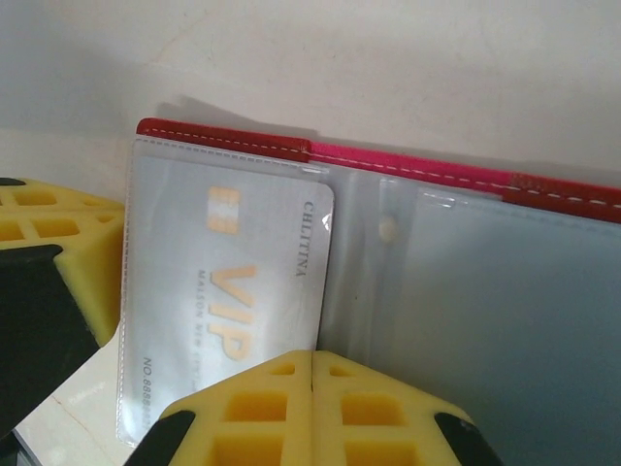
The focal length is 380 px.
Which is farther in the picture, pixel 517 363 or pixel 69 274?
pixel 69 274

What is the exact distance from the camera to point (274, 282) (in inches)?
3.68

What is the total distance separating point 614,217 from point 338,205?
51 millimetres

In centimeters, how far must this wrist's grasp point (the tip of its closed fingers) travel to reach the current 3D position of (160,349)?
4.5

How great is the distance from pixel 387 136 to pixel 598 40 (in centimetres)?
3.8

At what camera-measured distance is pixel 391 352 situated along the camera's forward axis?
0.086 meters

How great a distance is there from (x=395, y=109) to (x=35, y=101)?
0.517 feet

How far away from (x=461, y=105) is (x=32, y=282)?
0.102 metres

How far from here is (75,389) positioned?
6.98 inches

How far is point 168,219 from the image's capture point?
0.100m

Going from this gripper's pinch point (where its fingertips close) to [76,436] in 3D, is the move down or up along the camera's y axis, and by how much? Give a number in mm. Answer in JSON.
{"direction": "down", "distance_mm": 65}

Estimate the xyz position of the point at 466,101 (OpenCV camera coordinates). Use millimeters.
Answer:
(30, -25, 73)

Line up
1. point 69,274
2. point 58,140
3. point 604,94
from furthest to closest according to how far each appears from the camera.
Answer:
point 58,140, point 69,274, point 604,94

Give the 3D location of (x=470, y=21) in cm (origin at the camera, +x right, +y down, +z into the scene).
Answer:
(3.0, -3.9, 7.1)

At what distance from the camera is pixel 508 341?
0.240 ft

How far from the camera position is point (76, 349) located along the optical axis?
10.6cm

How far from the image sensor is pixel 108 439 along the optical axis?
168 millimetres

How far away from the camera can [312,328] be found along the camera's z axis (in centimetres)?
9.3

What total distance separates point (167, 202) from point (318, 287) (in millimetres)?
45

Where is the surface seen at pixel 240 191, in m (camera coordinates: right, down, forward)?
(-0.017, -0.010, 0.092)

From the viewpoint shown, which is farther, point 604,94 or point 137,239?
point 137,239

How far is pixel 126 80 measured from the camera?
0.411ft

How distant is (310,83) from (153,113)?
0.058 m

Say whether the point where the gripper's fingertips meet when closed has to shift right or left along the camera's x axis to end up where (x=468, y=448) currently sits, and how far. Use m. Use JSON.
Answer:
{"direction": "right", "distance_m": 0.022}

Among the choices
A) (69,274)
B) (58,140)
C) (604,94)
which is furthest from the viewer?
(58,140)

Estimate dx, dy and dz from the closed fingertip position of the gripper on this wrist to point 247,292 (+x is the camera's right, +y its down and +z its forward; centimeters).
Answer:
(-1.7, -1.9, 0.2)

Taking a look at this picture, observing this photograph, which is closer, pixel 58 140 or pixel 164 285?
pixel 164 285
